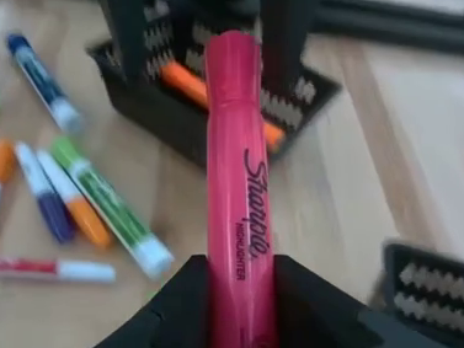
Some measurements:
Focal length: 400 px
Input: If you scatter-plot the objects' pixel coordinates on matplotlib's default y-up axes without inverting them, which of the light-blue marker at (68,118) or the green marker at (147,249) is plotted higher?
Output: the green marker
Input: Where, left or right, would the green marker at (147,249) be in a top-bottom flipped copy of the picture?
Output: left
Input: If the green marker at (147,249) and the light-blue marker at (68,118) exchange spots in this image, where does the light-blue marker at (68,118) sit relative to the green marker at (147,249), left or right?
Output: right
Input: Would turning the camera right swing it toward or away from the light-blue marker at (68,118)?
Output: away from
